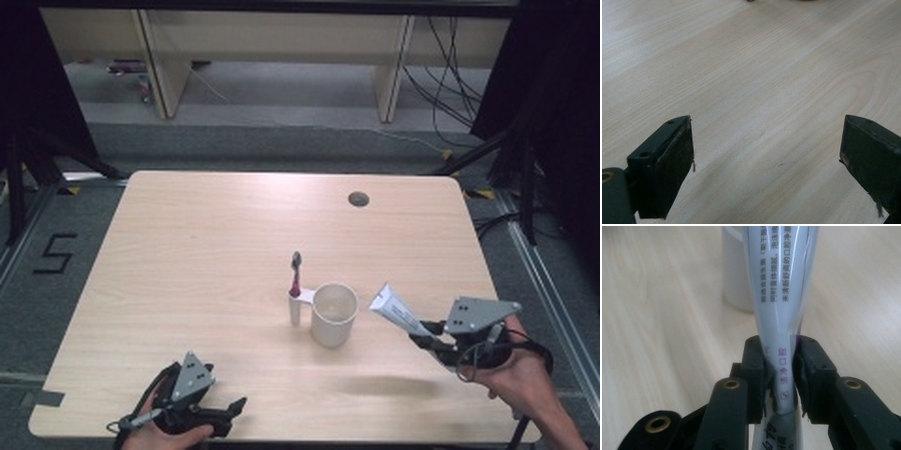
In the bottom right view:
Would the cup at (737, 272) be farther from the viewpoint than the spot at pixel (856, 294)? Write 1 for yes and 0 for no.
0
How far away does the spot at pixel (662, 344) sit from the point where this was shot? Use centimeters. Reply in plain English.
The camera sees the spot at pixel (662, 344) at a depth of 21 centimeters.
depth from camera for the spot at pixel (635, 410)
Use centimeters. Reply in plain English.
Seen from the camera, the spot at pixel (635, 410) lies at a depth of 18 centimeters.
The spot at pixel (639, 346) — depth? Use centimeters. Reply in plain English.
The spot at pixel (639, 346) is at a depth of 21 centimeters.
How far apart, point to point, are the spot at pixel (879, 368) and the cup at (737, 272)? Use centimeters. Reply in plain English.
The straight-line distance between the spot at pixel (879, 368) and the cup at (737, 272) is 20 centimeters.
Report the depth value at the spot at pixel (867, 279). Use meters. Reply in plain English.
The spot at pixel (867, 279) appears at a camera distance of 0.31 meters.
